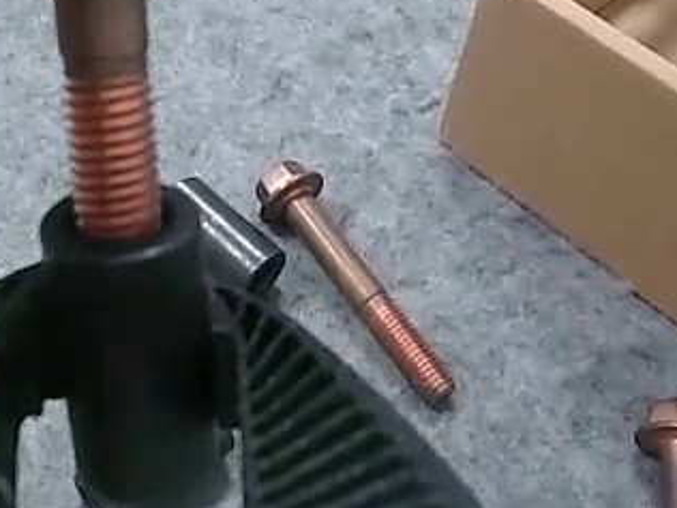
How far do you reckon the surface at [654, 331] is from the surface at [178, 350]? Answer in m. No need to be exact. Answer: Best guess: 0.17 m.
How far do you reckon the sleeve near [131, 378] is from the surface at [566, 399]? Answer in m. No need to be exact. Answer: Best guess: 0.15 m.
How far do you reckon the surface at [384, 234] is from the surface at [183, 206]? Answer in m. No need to be exact. Answer: Best guess: 0.15 m.
How far do you reckon the surface at [401, 438] is from the surface at [241, 148]? Answer in m. No need to be exact. Answer: Best guess: 0.19 m.
Less than 0.1 m between the lens and the surface at [566, 399]? Answer: nope
How far into the scene is the surface at [401, 438], counting from the camera? Answer in m. No need to be exact. Answer: Estimated at 0.10 m.
Looking at this photo, what's the depth of the surface at [654, 331]? Answer in m. No need to be exact. Answer: Close to 0.26 m.
